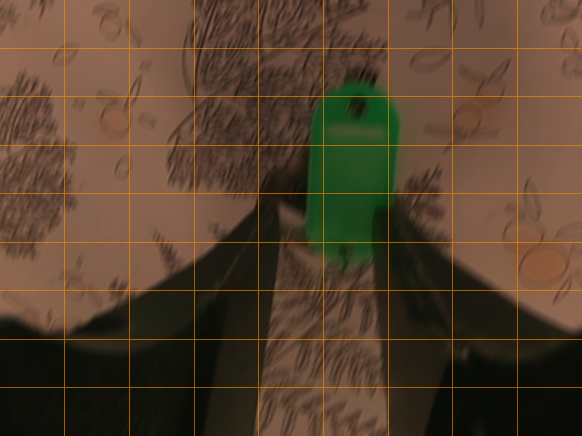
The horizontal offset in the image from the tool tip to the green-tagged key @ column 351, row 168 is 0.008 m to the right.
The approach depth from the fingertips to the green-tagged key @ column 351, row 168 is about 0.007 m.
